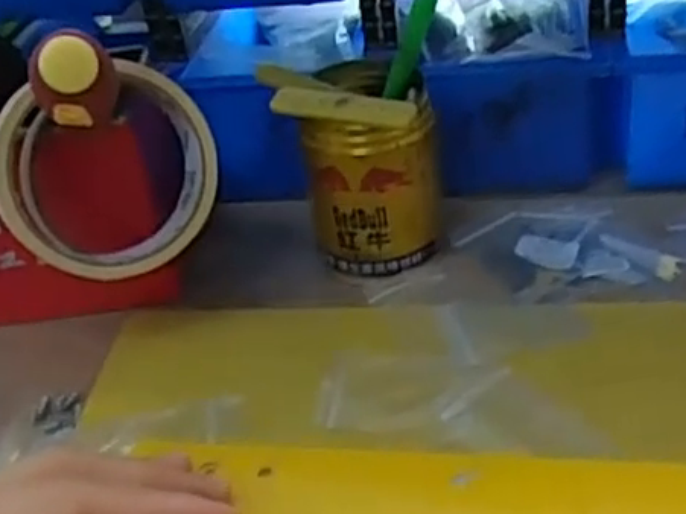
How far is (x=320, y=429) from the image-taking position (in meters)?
0.367

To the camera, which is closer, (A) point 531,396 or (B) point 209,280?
(A) point 531,396

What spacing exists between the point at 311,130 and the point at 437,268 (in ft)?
0.293

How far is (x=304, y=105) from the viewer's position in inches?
16.05

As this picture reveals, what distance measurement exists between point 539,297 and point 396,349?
7.5 centimetres

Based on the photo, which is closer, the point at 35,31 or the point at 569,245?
the point at 569,245

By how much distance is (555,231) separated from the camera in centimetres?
46.1

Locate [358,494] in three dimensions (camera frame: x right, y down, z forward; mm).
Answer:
(5, 71, 277)

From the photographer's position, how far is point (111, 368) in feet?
1.377

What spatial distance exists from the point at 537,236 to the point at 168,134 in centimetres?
18.5

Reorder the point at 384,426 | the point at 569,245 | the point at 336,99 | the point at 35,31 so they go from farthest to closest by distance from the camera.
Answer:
1. the point at 35,31
2. the point at 569,245
3. the point at 336,99
4. the point at 384,426

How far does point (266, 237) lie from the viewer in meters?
0.498

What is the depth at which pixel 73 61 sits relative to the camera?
1.003 ft

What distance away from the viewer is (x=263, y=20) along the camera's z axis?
62.5 cm

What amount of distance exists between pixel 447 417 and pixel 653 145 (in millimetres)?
200

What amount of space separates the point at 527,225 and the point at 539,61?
82 millimetres

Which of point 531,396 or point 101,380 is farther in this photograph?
point 101,380

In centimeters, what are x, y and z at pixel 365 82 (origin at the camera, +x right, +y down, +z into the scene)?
(1.1, -8.5, 45.4)

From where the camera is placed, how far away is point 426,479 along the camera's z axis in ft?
0.914

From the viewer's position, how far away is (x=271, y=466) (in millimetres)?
288

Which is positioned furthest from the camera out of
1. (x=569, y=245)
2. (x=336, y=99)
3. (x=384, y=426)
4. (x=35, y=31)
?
(x=35, y=31)

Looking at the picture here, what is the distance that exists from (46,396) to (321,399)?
124mm

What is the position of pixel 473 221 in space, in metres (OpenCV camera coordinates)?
(0.067, -0.018, 0.472)
